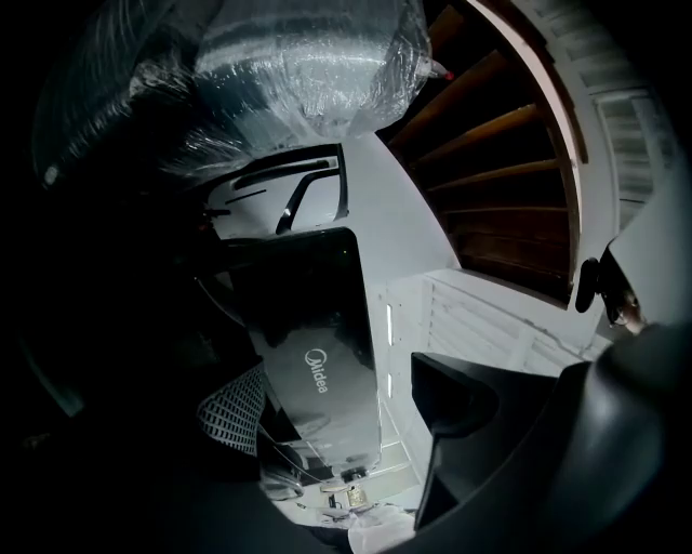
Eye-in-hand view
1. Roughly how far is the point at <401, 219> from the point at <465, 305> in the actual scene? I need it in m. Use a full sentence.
In the real scene, the point at <401, 219> and the point at <465, 305> are separated by 1.51 m, point to point.
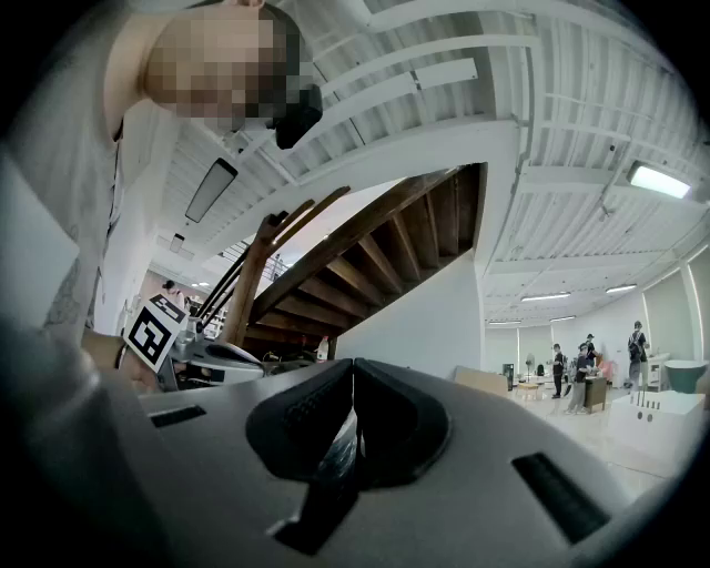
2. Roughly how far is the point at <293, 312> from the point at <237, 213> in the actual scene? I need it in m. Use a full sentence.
In the real scene, the point at <293, 312> and the point at <237, 213> are separated by 1.68 m, point to point.
